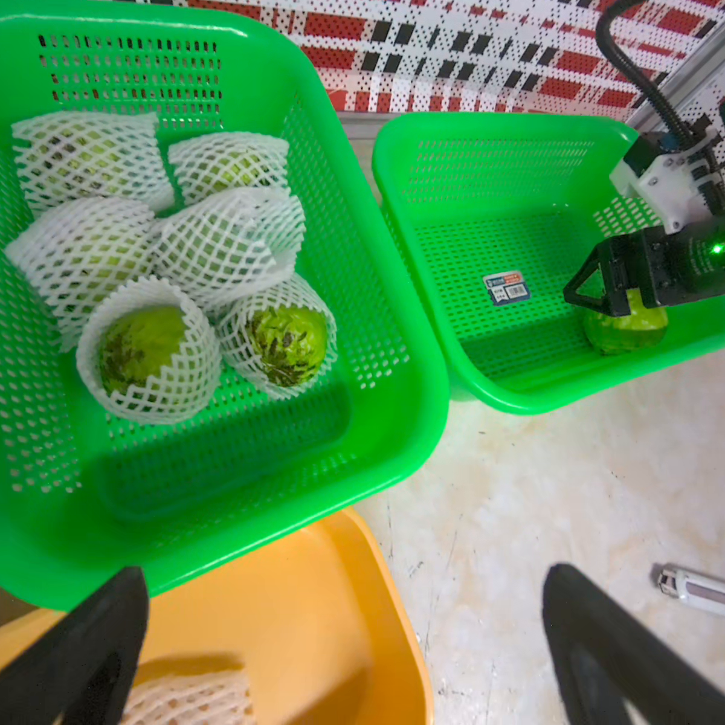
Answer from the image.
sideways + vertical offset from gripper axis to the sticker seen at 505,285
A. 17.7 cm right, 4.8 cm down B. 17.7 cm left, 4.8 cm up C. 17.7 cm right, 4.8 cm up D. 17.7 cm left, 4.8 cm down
A
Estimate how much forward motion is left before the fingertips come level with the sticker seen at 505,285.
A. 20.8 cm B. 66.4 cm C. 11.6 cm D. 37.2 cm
D
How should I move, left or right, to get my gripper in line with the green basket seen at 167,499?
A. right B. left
B
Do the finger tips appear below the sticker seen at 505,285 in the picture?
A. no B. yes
B
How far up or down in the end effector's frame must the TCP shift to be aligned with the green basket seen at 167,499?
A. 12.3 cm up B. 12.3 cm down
B
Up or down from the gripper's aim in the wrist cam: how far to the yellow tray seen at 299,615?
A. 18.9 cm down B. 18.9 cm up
A
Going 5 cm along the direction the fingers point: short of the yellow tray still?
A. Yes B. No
A
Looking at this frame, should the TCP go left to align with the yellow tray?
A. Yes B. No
A
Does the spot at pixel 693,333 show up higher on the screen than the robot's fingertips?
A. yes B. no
A
